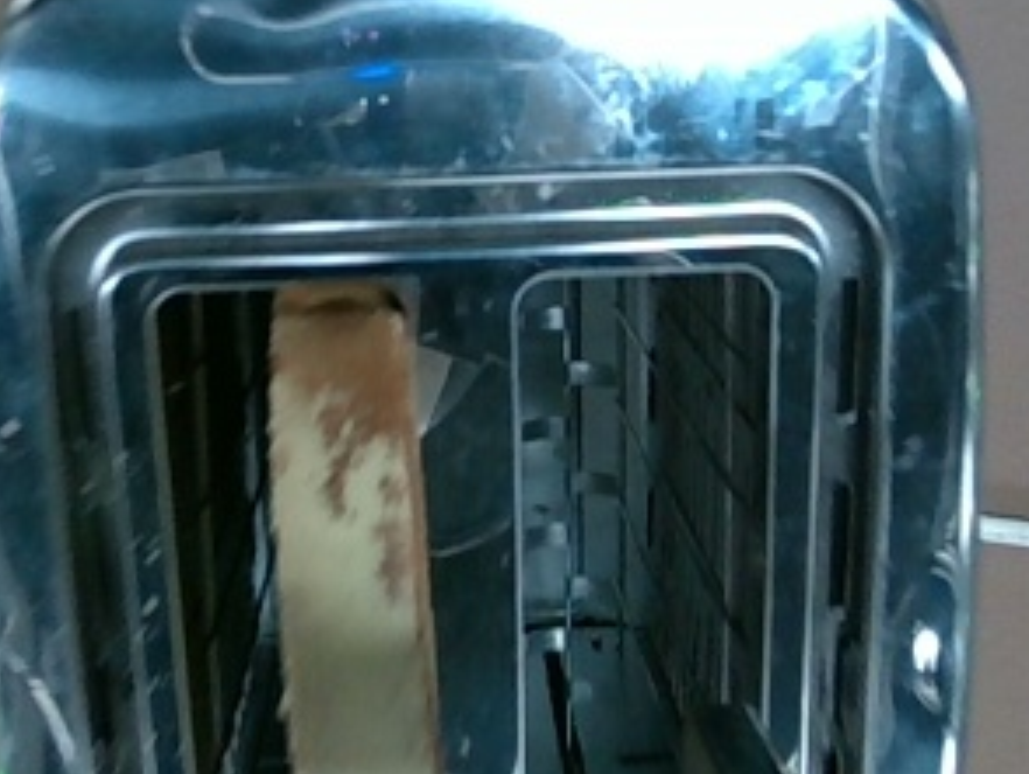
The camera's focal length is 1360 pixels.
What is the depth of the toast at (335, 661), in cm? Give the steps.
Physical span ≈ 2.1 cm
Edge pixels: (282, 664), (436, 656)
Span in pixels = √((436 - 282)² + (664 - 656)²) = 154 px
Depth = focal length · physical span / span in pixels = 1360 · 2.1 / 154 = 18.5 cm
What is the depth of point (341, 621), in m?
0.179
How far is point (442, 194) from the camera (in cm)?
18.8
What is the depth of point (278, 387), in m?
0.181
